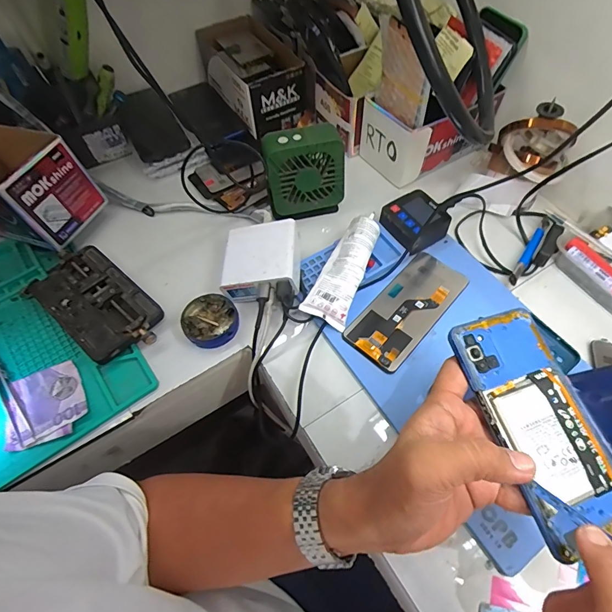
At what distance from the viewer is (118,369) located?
0.422 m

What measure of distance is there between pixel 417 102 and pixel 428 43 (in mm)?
126

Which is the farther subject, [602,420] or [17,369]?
[17,369]

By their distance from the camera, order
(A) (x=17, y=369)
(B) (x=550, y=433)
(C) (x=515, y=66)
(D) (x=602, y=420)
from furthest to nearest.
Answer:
(C) (x=515, y=66) → (A) (x=17, y=369) → (D) (x=602, y=420) → (B) (x=550, y=433)

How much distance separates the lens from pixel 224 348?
0.432 m

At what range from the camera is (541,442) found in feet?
0.795

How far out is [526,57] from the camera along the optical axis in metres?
0.504

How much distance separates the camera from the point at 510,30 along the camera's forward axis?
49.2 centimetres

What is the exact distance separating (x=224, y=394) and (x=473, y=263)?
362 millimetres

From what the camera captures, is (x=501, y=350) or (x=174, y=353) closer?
(x=501, y=350)

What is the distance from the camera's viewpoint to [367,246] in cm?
44.7

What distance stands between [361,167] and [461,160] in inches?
6.09

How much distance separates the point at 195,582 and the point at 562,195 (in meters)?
0.617

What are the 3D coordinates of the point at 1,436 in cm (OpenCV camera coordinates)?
(-30.0, 12.9, 39.0)

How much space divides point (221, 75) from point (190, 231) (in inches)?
11.21

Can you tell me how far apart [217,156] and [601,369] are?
1.890 feet

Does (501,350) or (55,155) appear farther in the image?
(55,155)

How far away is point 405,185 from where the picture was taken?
56.2 cm

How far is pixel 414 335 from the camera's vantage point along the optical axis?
421 mm

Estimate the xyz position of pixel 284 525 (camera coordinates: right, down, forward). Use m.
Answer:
(-0.014, 0.154, 0.264)

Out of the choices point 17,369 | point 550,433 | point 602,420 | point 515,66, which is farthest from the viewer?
point 515,66

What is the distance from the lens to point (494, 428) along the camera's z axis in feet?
0.820

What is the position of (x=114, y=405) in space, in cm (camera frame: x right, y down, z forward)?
(-19.4, 10.2, 39.6)
